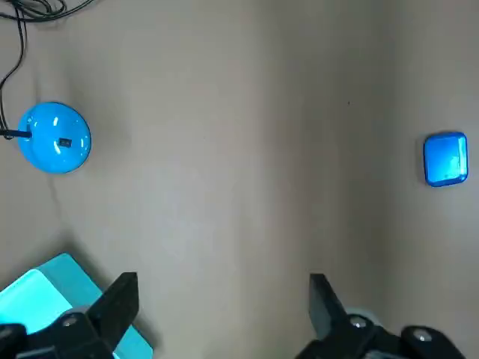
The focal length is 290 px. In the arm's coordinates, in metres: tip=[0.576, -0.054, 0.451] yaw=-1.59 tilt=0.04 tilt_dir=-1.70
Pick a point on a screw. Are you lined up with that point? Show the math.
Screw: at (421, 334)
Spot straight below the gripper: (230, 179)
Gap right in the image ≈ 0.062 m
Gap up in the image ≈ 0.012 m (as if seen from straight overhead; perspective puts the point's pixel below the landing spot)
Image right, in the arm's axes = (cos(yaw), sin(yaw)) = (cos(-1.59), sin(-1.59)) = (-0.019, -1.000)
Image up, in the arm's axes = (-sin(yaw), cos(yaw)) = (1.000, -0.019)
Move = gap right * image right + gap up * image up = 0.062 * (-0.019, -1.000) + 0.012 * (1.000, -0.019) = (0.011, -0.062) m
New position = tip + move = (0.576, -0.054) + (0.011, -0.062) = (0.587, -0.116) m
Length of the move = sqrt(0.011^2 + (-0.062)^2) = 0.063 m
Lined up (within 0.02 m)? 0.063 >= 0.02, so no
